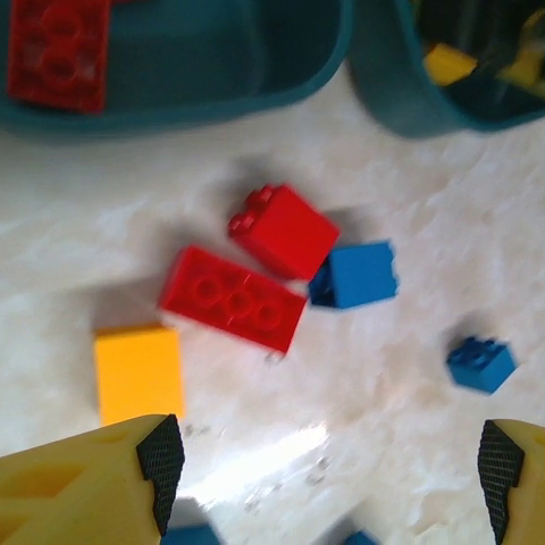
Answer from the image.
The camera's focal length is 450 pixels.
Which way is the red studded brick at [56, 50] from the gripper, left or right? left
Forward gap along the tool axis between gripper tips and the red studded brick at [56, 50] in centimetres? approx. 12.0 centimeters
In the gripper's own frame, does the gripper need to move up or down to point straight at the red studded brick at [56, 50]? up
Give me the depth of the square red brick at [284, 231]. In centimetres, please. approx. 21.0 centimeters
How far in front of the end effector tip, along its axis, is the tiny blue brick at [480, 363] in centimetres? approx. 16.2 centimeters
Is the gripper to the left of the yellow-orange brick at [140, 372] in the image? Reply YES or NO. NO
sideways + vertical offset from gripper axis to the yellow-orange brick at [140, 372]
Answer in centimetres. left: 7.6 centimeters, then down: 4.1 centimeters
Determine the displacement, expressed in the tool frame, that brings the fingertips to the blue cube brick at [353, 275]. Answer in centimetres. right: 1.2 centimeters, then down: 2.9 centimeters, then forward: 13.8 centimeters
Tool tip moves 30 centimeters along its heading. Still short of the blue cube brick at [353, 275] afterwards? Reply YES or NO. NO
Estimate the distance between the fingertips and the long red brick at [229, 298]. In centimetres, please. approx. 12.5 centimeters
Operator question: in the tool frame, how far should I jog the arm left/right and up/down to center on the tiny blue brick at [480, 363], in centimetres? right: 9.6 centimeters, then down: 10.3 centimeters
